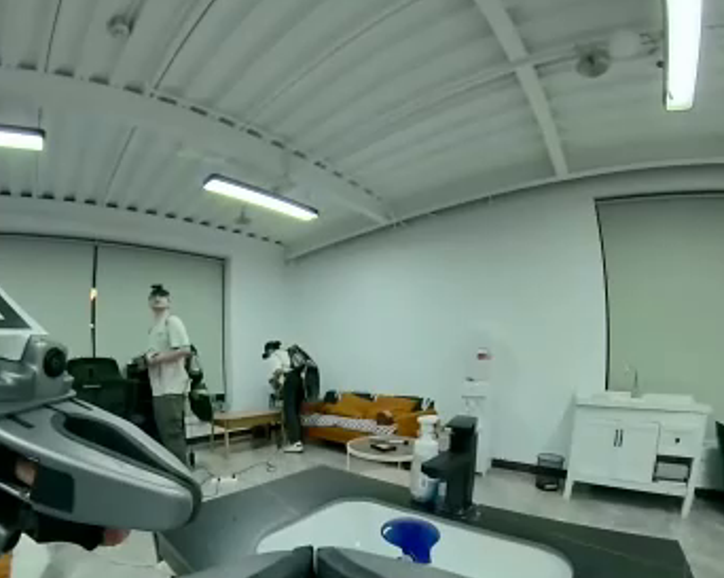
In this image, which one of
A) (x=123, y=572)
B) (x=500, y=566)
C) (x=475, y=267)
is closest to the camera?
(x=500, y=566)

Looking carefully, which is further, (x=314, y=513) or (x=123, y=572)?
(x=123, y=572)

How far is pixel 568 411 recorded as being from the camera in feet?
8.469

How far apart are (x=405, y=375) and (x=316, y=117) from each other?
272.9 cm

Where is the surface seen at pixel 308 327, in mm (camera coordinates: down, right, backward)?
(545, -790, -4679)

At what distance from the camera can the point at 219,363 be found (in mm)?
4111

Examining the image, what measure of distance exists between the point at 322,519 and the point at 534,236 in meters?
3.346

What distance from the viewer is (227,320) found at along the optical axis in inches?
167.91

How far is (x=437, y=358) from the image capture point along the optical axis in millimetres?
3456

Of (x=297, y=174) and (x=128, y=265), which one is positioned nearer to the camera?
(x=297, y=174)

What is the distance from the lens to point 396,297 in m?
3.905

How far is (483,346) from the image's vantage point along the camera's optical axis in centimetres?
319.1

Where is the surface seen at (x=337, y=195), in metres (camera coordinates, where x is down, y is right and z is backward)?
(-0.967, -0.237, -3.413)

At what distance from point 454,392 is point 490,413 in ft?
1.723

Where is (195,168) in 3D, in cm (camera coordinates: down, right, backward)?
(-126.2, -155.9, -296.0)

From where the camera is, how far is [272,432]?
3835 mm

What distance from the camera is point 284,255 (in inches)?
200.85

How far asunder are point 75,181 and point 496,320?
448.8cm

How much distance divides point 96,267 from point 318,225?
293.3 centimetres

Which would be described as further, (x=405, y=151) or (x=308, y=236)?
(x=308, y=236)

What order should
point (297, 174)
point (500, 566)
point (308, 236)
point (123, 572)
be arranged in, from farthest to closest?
point (308, 236), point (297, 174), point (123, 572), point (500, 566)

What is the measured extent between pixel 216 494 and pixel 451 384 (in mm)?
2567

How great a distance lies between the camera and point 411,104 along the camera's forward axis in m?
2.463
